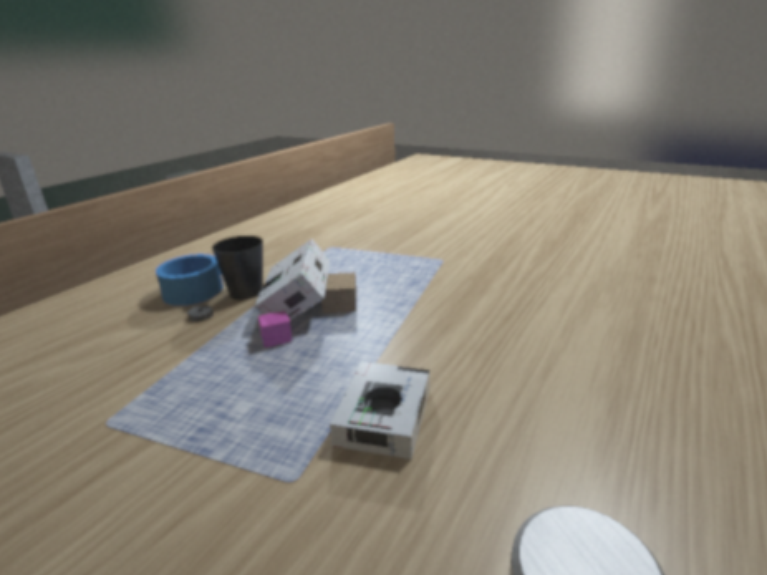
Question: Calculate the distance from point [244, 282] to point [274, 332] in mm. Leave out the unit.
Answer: 149

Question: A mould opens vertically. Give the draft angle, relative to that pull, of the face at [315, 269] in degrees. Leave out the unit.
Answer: 33

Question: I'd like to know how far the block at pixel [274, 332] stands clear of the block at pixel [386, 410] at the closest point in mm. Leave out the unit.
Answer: 130

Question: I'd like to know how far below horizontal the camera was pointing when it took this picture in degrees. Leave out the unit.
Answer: 27

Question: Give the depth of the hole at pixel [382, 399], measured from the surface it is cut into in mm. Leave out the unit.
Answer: 12

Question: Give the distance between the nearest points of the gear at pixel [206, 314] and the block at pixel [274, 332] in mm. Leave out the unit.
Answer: 104

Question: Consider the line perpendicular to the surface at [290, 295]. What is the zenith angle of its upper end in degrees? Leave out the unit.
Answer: 89

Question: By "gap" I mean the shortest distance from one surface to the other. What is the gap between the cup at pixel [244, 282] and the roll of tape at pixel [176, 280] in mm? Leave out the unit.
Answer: 10

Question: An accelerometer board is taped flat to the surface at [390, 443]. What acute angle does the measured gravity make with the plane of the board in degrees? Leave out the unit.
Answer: 0

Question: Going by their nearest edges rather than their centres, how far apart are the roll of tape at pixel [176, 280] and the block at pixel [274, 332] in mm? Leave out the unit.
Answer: 160

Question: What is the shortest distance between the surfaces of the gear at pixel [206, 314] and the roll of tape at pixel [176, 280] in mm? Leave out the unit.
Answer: 29

